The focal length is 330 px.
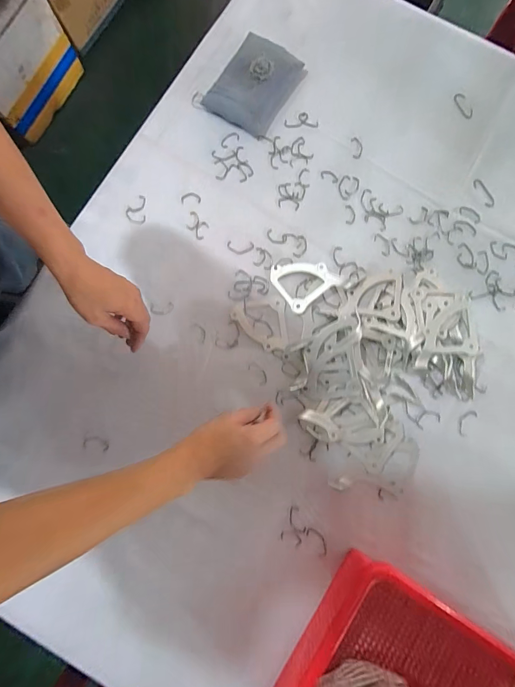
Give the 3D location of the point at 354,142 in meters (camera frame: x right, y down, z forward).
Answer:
(0.172, -0.359, 0.567)

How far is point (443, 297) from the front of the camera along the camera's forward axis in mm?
519

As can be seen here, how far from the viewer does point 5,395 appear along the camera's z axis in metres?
0.524

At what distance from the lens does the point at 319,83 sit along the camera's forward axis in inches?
22.95

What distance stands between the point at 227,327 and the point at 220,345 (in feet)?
0.102

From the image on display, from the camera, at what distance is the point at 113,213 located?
0.550m

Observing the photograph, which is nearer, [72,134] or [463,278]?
[463,278]

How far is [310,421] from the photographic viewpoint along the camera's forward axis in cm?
49.4

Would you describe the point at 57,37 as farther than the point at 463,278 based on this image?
Yes

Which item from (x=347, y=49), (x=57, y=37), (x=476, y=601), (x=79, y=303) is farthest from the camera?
(x=57, y=37)

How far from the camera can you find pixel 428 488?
1.690ft

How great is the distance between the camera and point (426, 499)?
1.688 feet

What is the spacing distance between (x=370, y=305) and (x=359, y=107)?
358 millimetres

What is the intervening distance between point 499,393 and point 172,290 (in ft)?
1.785

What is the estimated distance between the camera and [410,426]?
0.521 m

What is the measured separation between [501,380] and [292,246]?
0.398 m

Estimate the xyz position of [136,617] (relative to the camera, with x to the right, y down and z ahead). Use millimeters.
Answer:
(-175, 394, 517)

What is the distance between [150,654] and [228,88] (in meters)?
0.875

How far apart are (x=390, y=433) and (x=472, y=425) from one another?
0.130 meters

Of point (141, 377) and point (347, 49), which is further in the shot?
point (347, 49)

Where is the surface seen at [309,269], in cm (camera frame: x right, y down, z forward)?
(8.4, -12.2, 53.0)

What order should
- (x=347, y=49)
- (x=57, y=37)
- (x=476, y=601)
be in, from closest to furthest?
(x=476, y=601), (x=347, y=49), (x=57, y=37)

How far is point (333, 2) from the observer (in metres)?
0.590
